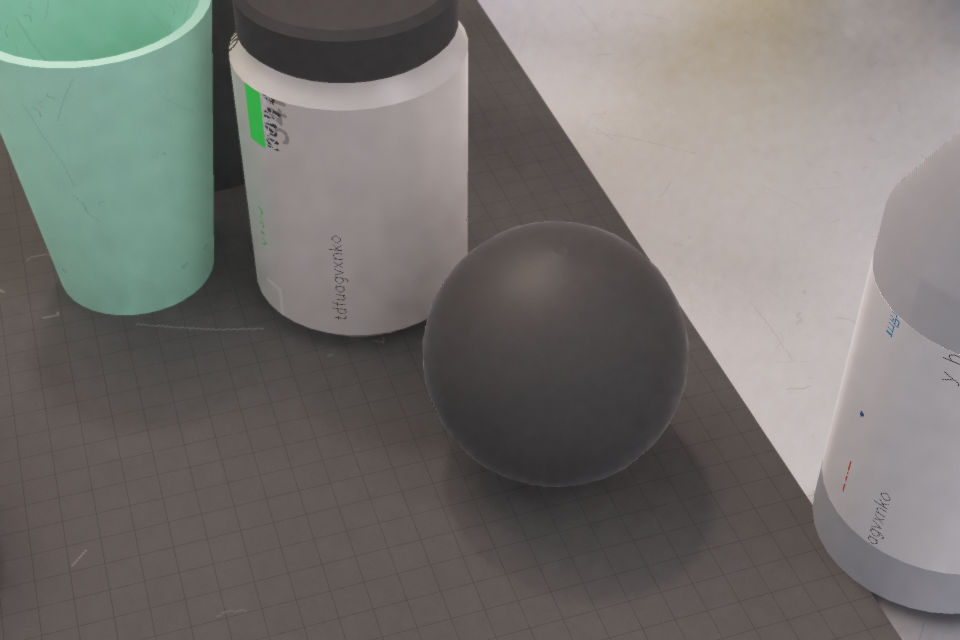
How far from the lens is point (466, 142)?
39.2 cm

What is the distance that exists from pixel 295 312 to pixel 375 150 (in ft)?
0.211

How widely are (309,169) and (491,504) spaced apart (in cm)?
9.8

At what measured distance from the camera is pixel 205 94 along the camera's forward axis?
38.7 cm

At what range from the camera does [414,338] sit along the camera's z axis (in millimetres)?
412

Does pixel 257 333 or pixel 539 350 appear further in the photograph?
pixel 257 333

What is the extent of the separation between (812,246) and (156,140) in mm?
205

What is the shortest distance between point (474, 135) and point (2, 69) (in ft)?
0.582

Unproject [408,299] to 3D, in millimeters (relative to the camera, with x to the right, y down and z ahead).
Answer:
(-20, -6, 400)

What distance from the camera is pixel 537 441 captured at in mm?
332

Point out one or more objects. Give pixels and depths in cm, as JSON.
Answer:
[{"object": "ball", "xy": [555, 354], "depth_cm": 32.5}]

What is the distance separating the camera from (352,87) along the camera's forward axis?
1.161ft

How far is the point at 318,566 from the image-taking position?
0.350 meters

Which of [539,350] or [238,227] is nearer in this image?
[539,350]

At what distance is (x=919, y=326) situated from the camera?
294 millimetres

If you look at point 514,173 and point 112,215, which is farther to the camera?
point 514,173

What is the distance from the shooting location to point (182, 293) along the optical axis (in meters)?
0.421

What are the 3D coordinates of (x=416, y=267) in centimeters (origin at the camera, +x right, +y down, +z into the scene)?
(-1.8, -1.5, 39.4)
